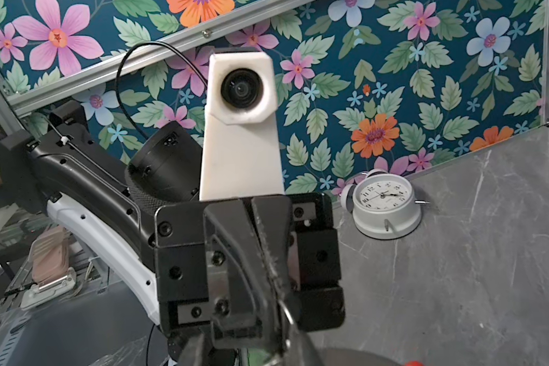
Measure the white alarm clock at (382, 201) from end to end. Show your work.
Physical span ≈ 11.9 cm
Opposite edges: (373, 175), (395, 238)
Span in the image = sqrt((395 - 373)^2 + (238 - 175)^2) = 67 px
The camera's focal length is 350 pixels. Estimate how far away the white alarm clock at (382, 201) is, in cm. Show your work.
Depth = focal length * physical span / span in the image = 350 * 11.9 / 67 = 62.2 cm
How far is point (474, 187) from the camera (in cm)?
63.1
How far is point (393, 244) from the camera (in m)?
0.586
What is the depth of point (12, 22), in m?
0.588
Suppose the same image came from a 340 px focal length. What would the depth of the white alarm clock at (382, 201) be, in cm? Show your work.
Depth = focal length * physical span / span in the image = 340 * 11.9 / 67 = 60.4 cm
